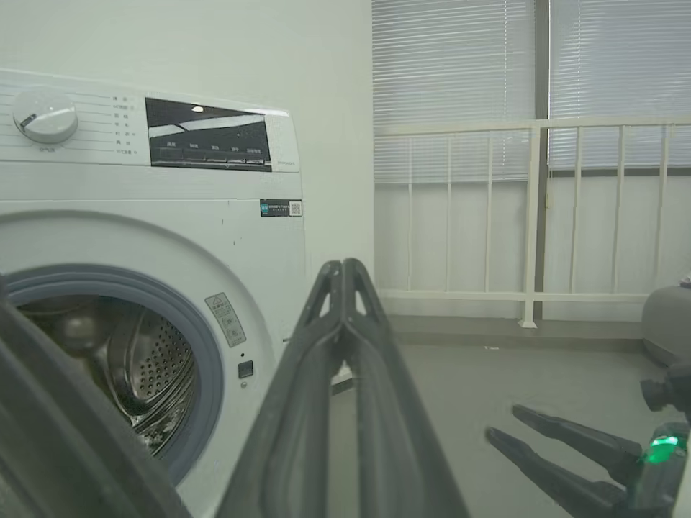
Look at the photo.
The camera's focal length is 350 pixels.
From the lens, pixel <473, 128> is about 1.76 metres away.
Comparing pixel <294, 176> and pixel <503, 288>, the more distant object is pixel <503, 288>.
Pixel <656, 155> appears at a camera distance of 1.59 metres.
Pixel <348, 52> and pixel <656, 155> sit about 1.54 metres from each other.
